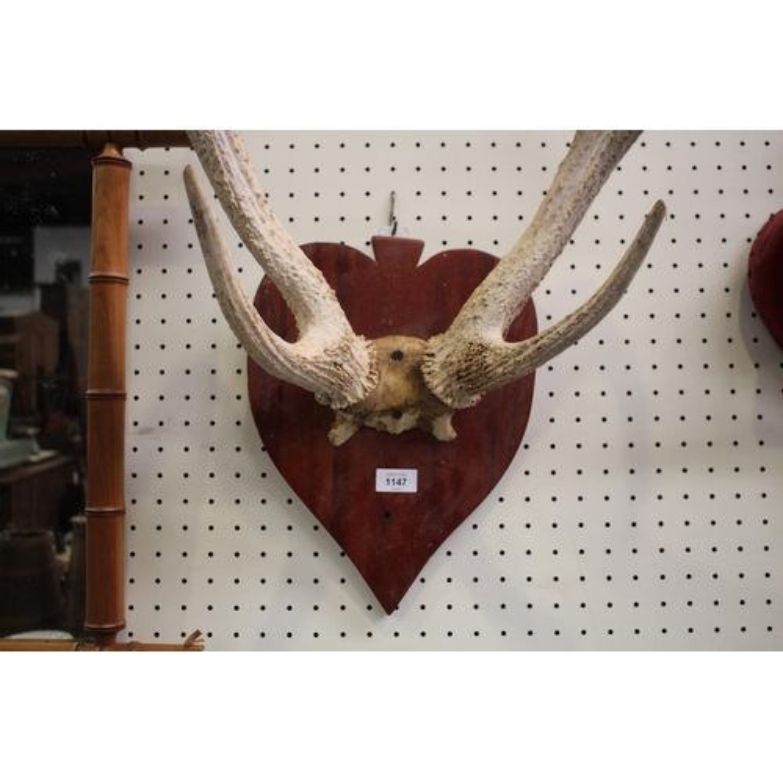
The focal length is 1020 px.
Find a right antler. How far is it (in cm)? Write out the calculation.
Location: (525, 271)
Edge pixels: (450, 406), (638, 133)
Size in pixels = √((638 − 450)² + (406 − 133)²) = 331 px
Actual size ≈ 27.2 cm
Distance = focal length × actual size / size in pixels = 1020 × 27.2 / 331 = 83.8 cm
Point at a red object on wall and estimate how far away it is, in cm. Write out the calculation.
Location: (354, 462)
Edge pixels: (389, 609), (392, 240)
Size in pixels = √((392 − 389)² + (609 − 240)²) = 369 px
Actual size ≈ 34.6 cm
Distance = focal length × actual size / size in pixels = 1020 × 34.6 / 369 = 95.6 cm
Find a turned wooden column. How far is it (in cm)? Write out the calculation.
Location: (108, 396)
Edge pixels: (104, 645), (108, 143)
Size in pixels = √((108 − 104)² + (645 − 143)²) = 502 px
Actual size ≈ 46.9 cm
Distance = focal length × actual size / size in pixels = 1020 × 46.9 / 502 = 95.3 cm
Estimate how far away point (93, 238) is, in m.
0.96
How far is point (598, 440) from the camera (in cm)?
99.4
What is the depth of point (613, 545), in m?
0.99
